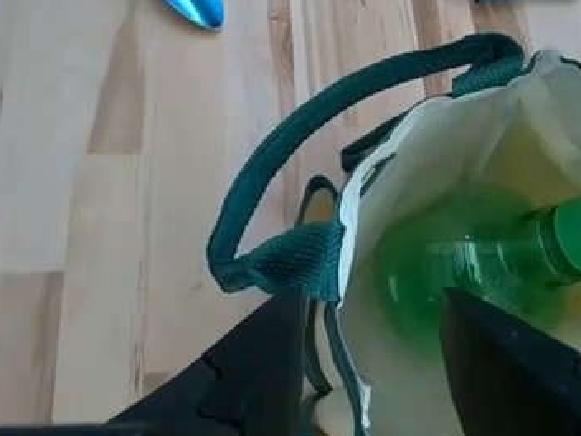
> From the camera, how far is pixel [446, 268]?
9.8 in.
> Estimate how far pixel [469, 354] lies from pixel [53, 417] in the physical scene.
10.2 in.
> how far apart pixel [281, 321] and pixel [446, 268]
7.0 in.
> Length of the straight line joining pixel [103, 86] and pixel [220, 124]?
3.0 in.
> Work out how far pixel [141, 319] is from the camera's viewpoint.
11.8 in.
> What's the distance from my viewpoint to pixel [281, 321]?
3.4 in.
